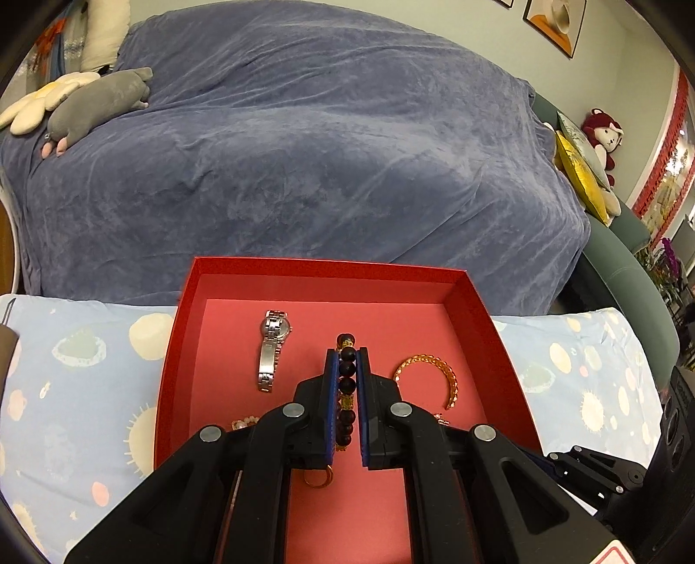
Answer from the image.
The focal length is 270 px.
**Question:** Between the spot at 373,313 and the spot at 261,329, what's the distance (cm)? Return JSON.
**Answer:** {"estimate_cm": 10.0}

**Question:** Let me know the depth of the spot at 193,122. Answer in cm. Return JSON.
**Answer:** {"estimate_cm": 51.5}

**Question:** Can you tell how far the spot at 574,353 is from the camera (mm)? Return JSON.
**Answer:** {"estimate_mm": 275}

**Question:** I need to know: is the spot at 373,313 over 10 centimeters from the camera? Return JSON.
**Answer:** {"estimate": true}

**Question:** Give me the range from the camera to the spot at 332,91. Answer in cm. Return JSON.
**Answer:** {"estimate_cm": 69.9}

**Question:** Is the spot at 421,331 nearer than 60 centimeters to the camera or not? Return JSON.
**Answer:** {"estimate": true}

